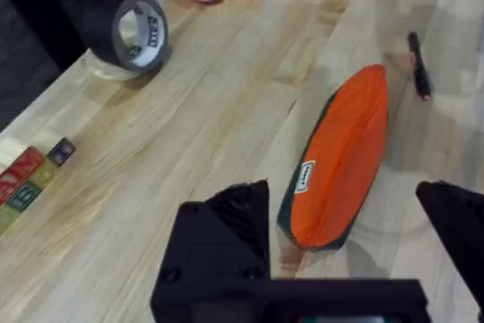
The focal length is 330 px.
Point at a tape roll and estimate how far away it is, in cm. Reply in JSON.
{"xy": [138, 57], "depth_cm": 44.7}
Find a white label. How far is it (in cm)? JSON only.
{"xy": [303, 180], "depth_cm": 34.6}
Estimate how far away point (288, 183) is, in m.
0.393
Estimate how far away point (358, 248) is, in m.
0.358
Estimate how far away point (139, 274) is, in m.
0.337
